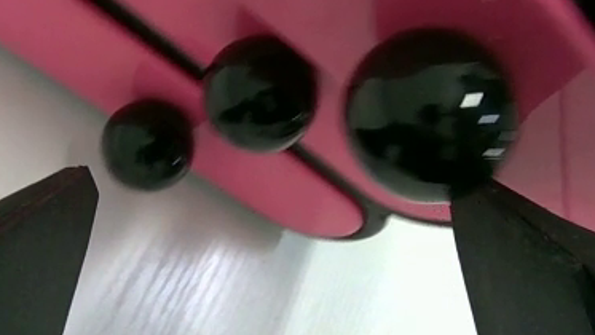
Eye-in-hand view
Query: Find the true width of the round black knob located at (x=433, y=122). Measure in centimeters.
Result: about 2.8cm
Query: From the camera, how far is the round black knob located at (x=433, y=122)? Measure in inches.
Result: about 4.0in
